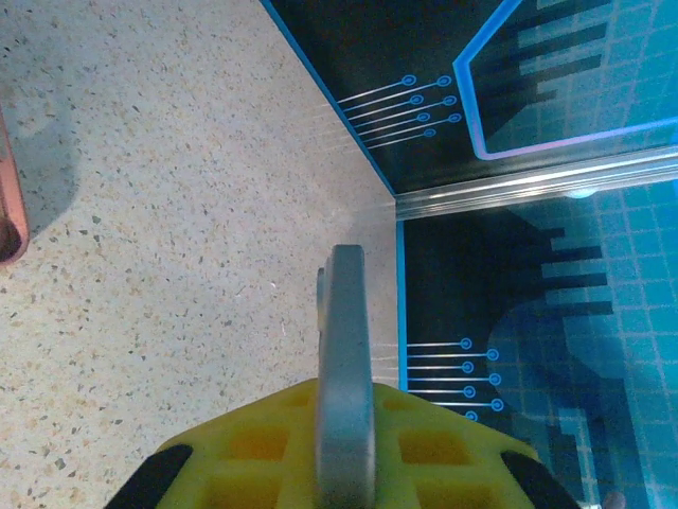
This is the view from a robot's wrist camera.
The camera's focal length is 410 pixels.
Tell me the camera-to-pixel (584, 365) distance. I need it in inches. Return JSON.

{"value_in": 23.0}

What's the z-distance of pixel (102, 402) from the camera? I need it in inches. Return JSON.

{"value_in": 7.4}

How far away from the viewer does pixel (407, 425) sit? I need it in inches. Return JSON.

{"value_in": 2.8}

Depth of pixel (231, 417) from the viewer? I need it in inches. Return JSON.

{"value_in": 2.8}

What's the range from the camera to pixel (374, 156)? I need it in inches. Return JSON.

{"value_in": 25.8}

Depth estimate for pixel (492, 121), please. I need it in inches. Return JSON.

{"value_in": 22.6}

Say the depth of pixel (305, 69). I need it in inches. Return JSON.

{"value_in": 17.2}

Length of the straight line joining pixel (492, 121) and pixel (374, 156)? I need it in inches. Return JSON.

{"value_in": 7.1}

